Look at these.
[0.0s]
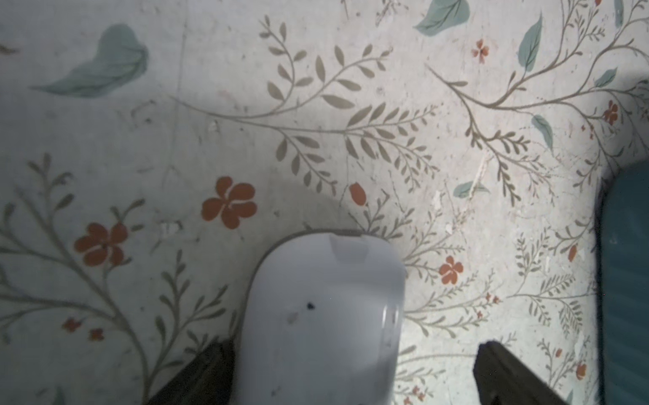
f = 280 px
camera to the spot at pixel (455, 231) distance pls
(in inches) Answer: about 5.2 inches
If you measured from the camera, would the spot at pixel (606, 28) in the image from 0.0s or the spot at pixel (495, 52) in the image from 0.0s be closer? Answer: the spot at pixel (495, 52) in the image from 0.0s
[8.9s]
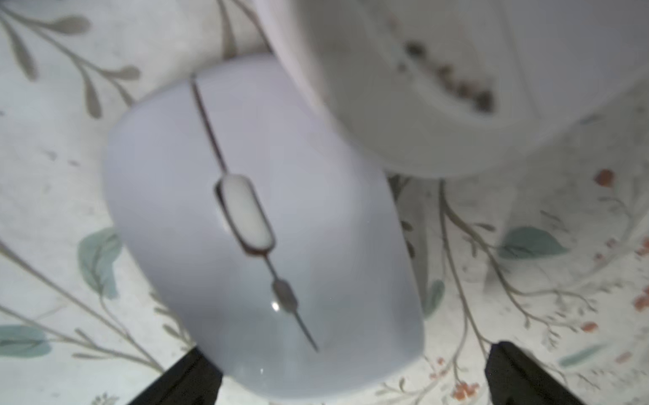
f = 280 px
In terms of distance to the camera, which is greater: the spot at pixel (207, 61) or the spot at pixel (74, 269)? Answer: the spot at pixel (74, 269)
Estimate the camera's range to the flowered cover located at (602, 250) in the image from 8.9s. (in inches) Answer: about 3.9 inches
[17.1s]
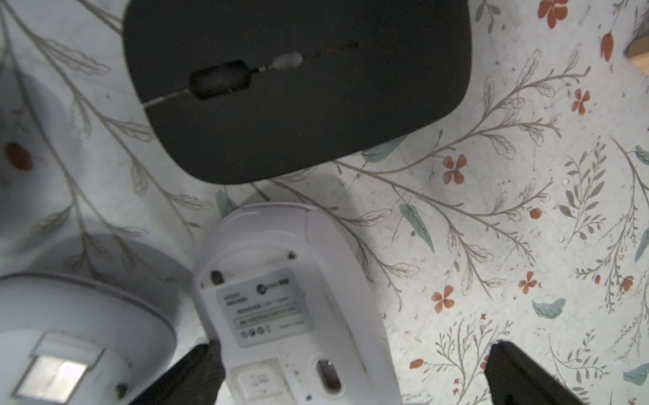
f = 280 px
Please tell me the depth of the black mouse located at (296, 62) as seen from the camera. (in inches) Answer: about 3.1 inches
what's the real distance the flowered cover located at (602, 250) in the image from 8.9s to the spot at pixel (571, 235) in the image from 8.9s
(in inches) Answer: about 0.8 inches
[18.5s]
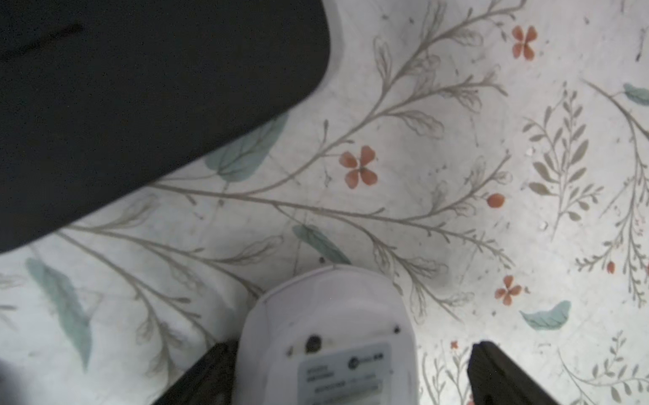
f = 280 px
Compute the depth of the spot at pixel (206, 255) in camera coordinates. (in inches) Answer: about 3.7 inches
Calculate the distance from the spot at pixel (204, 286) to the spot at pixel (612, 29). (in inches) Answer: about 6.9 inches
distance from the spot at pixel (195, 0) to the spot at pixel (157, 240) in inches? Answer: about 2.5 inches
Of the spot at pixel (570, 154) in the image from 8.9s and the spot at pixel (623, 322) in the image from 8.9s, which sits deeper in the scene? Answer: the spot at pixel (623, 322) in the image from 8.9s
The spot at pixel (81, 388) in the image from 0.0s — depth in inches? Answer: about 3.5 inches
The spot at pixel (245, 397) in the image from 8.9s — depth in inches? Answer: about 4.7 inches
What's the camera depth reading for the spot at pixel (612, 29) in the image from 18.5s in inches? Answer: about 3.9 inches
